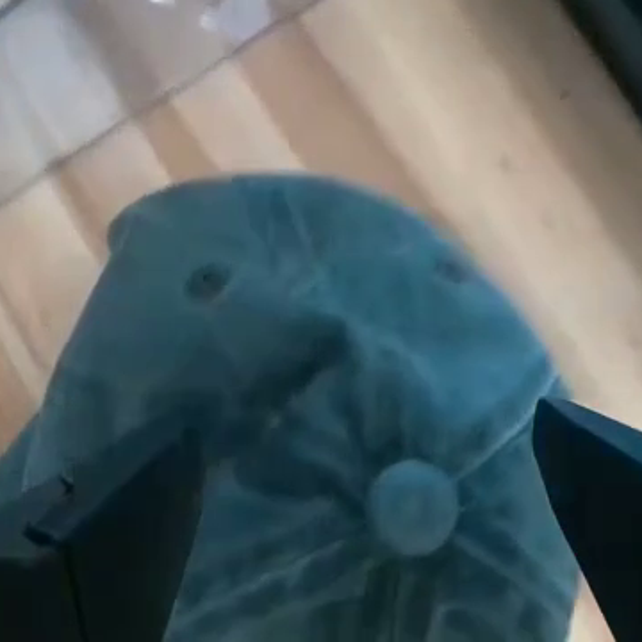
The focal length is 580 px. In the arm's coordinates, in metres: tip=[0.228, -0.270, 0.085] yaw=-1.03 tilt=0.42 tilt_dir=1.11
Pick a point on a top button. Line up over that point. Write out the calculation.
Top button: at (411, 503)
Where the gripper would land: (389, 415)
Offset right in the picture: about 0.004 m
Offset up in the picture: about -0.016 m
Picture right, in the arm's axes = (cos(yaw), sin(yaw)) = (cos(-1.03), sin(-1.03)) = (0.515, -0.857)
Picture up, in the arm's axes = (-sin(yaw), cos(yaw)) = (0.857, 0.515)
Move = offset right * picture right + offset up * picture up = 0.004 * (0.515, -0.857) + (-0.016) * (0.857, 0.515) = (-0.012, -0.012) m
Goal = tip + move = (0.228, -0.270) + (-0.012, -0.012) = (0.216, -0.282) m
Length of the move = sqrt((-0.012)^2 + (-0.012)^2) = 0.017 m
Lined up before moving (within 0.02 m)? 0.017 < 0.02, so yes
